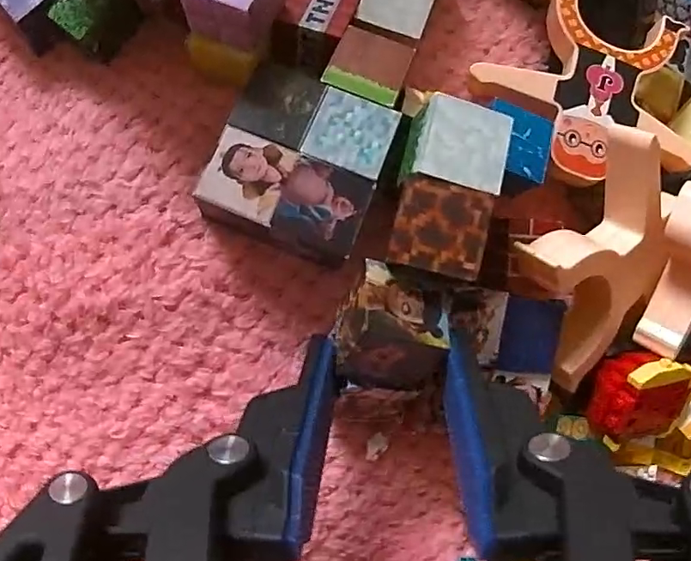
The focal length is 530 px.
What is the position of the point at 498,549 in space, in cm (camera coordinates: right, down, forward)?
(2.1, 3.9, 6.7)

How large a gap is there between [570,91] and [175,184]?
118 millimetres

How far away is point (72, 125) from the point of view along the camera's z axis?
0.454ft

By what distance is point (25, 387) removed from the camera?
132 millimetres

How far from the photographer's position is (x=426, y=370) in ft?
0.40

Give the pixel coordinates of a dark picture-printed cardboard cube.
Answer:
(392, 339)

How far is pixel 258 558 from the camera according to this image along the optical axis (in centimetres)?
7.1

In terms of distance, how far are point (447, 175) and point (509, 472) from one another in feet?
0.22

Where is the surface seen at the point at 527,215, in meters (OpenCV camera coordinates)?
(0.057, -0.020, 0.158)

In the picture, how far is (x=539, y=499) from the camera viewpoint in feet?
0.24

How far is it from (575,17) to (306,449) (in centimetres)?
14.4

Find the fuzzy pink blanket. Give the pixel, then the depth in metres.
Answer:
[15,369], 0.132 metres

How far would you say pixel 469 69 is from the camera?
14.4 centimetres

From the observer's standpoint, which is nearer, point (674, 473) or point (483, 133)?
point (483, 133)

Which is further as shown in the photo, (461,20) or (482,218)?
(461,20)

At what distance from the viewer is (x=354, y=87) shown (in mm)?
130

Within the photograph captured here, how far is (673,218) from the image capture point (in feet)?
0.42

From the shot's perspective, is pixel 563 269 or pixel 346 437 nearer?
pixel 563 269

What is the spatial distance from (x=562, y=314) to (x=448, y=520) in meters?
0.07
